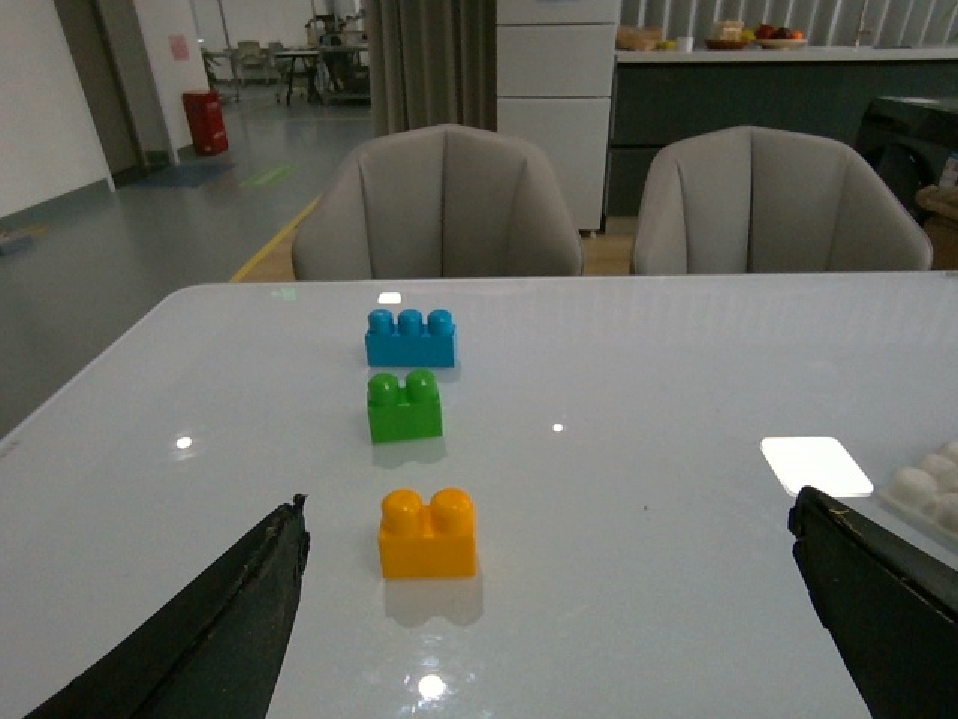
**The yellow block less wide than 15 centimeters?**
Yes

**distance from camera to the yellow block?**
38.3 centimeters

